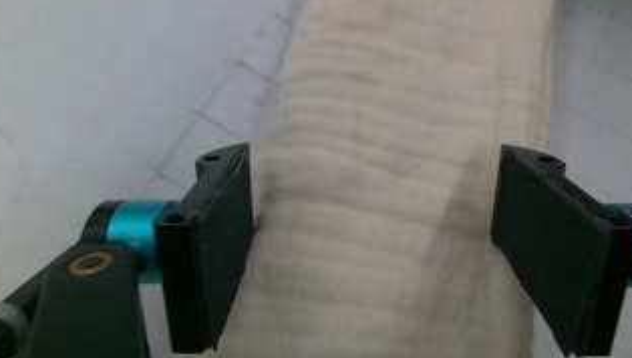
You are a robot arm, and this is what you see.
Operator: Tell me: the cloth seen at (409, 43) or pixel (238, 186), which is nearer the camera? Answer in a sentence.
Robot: Of the cloth seen at (409, 43) and pixel (238, 186), the one in front from the camera's view is pixel (238, 186).
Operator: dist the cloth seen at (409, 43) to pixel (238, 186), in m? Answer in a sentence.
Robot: The actual distance between the cloth seen at (409, 43) and pixel (238, 186) is close to 0.059 metres.
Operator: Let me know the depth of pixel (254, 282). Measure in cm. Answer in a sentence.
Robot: Pixel (254, 282) lies at roughly 9.0 centimetres from the camera.
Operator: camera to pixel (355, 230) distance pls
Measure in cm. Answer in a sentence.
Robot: The estimated depth of pixel (355, 230) from the camera is 9.3 centimetres.
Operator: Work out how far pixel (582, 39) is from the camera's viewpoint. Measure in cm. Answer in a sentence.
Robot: The z-distance from the camera to pixel (582, 39) is 13.7 centimetres.
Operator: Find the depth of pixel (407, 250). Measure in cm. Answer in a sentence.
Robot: Relative to the camera, pixel (407, 250) sits at a depth of 9.3 centimetres.
